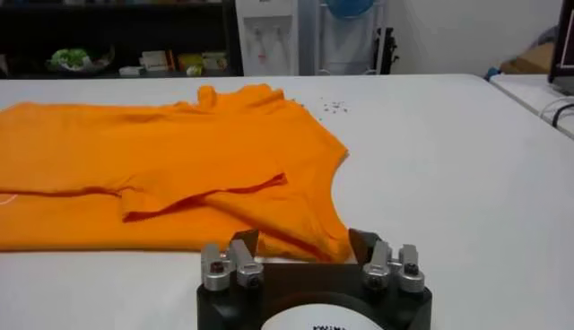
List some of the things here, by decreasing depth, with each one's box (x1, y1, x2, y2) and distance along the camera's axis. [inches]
- black shelf: [0, 0, 243, 79]; 73.8 in
- white metal rack: [313, 0, 387, 75]; 71.7 in
- small box: [141, 51, 169, 72]; 71.3 in
- small box: [202, 52, 228, 71]; 70.6 in
- small box: [119, 66, 144, 76]; 69.4 in
- cardboard box: [500, 43, 554, 74]; 62.8 in
- orange shirt: [0, 85, 350, 261]; 12.6 in

